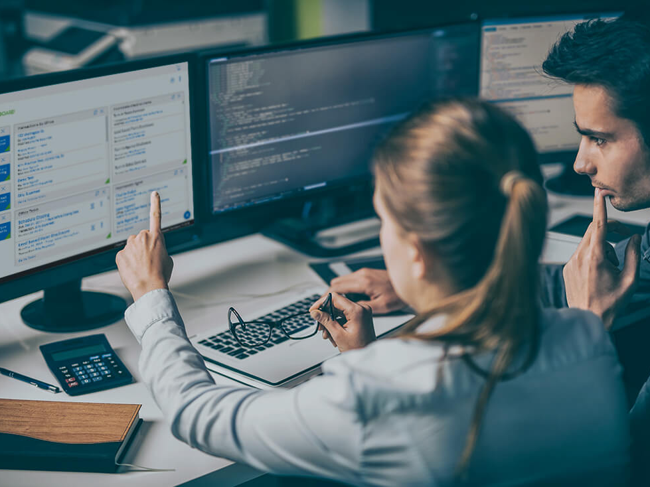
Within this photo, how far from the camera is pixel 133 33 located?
97.7 inches

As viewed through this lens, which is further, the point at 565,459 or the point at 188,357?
the point at 188,357

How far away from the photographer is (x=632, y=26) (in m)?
1.28

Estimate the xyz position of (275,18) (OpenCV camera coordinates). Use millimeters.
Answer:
(-222, -1018, 3435)

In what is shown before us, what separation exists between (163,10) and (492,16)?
4.23 ft

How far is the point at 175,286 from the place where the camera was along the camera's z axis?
1.57 m

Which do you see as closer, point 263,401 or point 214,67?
point 263,401

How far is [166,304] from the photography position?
105cm

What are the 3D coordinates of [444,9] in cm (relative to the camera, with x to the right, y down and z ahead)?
(42, -82, 265)

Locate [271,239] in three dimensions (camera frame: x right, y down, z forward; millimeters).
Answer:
(-127, -10, 1819)

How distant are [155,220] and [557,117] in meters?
1.21

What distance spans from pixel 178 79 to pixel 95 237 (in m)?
0.32

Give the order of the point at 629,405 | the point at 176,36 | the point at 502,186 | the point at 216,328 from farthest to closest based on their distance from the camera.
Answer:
1. the point at 176,36
2. the point at 629,405
3. the point at 216,328
4. the point at 502,186

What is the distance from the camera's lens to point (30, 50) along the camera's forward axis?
2.74 metres

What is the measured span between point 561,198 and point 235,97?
1.00m

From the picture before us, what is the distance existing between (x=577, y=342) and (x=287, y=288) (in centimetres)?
80

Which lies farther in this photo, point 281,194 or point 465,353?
point 281,194

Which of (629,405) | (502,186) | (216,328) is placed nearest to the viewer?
(502,186)

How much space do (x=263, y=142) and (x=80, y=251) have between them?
0.44 m

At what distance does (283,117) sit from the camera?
1.58 m

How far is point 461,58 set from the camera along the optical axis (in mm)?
1837

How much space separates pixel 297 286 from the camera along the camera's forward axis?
5.12 feet

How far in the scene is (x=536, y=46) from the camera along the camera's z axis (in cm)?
188
